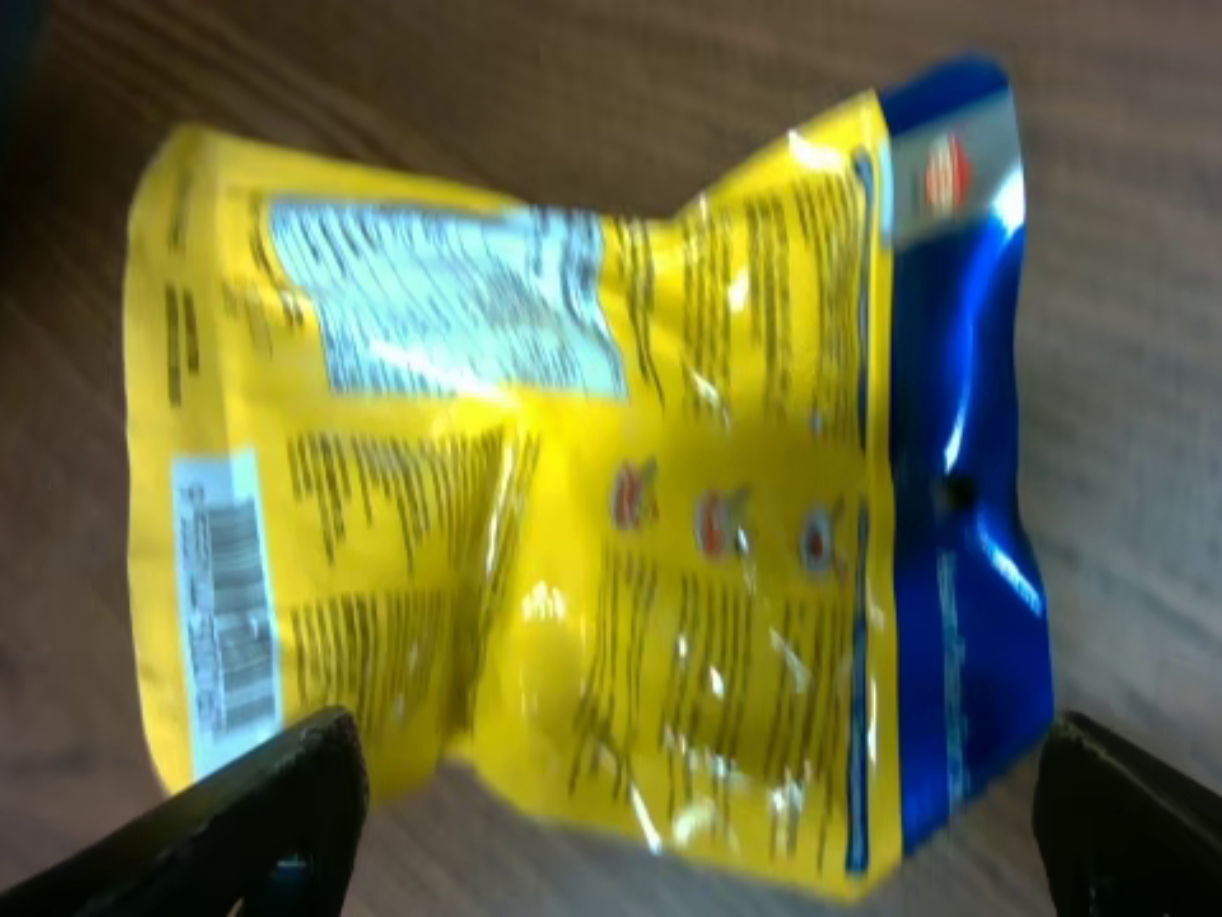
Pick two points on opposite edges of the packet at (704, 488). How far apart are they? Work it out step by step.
True size ≈ 13.9 cm
Edges: (132, 521), (1014, 471)
Apparent size = √((1014 − 132)² + (521 − 471)²) = 883 px
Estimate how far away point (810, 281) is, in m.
0.14
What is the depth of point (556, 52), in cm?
18.2
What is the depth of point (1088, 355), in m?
0.14
